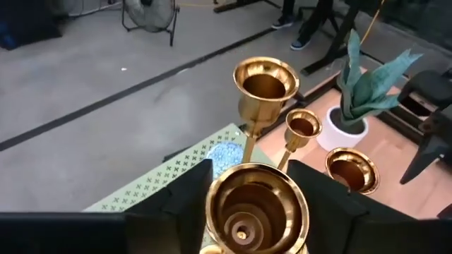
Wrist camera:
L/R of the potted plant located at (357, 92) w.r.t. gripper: Right
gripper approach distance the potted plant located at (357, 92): 36.0 centimeters
